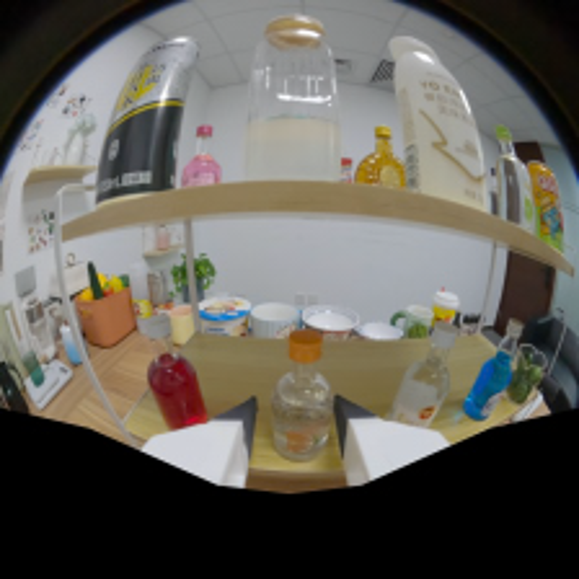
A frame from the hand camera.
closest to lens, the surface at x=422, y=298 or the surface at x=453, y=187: the surface at x=453, y=187
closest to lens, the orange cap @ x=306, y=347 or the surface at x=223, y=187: the surface at x=223, y=187
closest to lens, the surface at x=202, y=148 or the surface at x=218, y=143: the surface at x=202, y=148
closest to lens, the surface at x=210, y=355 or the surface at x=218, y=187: the surface at x=218, y=187
